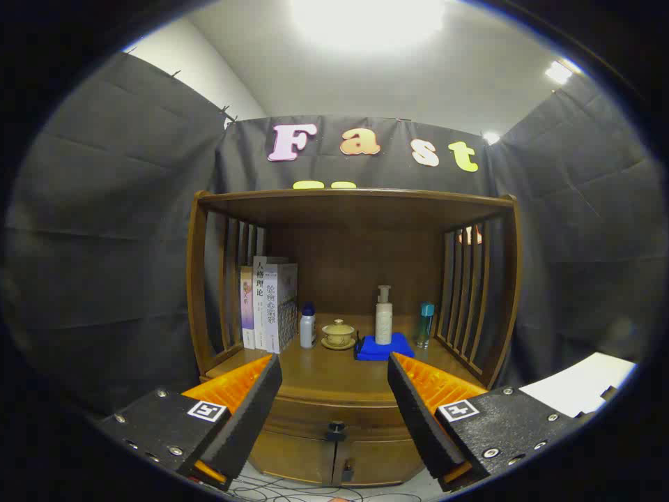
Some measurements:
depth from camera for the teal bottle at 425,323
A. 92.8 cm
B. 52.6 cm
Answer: B
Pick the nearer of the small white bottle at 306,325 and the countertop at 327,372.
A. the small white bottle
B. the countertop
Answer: B
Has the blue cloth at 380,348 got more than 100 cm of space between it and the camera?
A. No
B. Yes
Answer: A
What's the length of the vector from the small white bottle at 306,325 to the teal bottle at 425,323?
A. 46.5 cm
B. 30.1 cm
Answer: B
